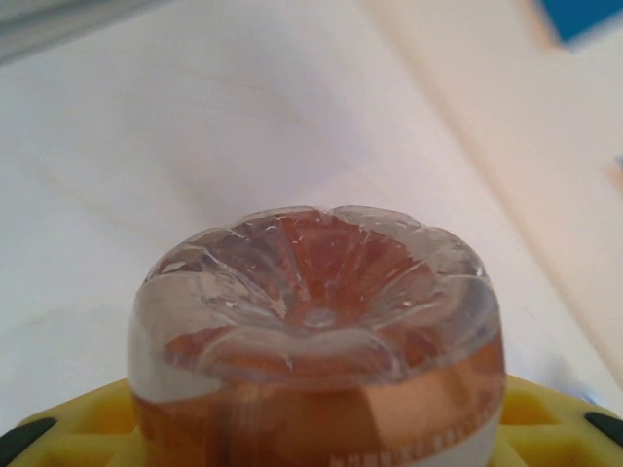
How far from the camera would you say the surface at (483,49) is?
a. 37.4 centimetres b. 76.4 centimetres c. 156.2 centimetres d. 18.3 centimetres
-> a
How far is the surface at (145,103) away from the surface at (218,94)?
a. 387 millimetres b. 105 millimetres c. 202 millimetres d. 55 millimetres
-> d
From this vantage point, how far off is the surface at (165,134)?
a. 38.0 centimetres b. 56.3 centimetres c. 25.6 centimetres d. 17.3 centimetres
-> c
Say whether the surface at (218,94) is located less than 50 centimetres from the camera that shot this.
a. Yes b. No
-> a
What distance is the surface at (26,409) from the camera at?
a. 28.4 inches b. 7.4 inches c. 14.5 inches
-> b
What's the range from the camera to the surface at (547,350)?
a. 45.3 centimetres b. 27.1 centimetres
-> a
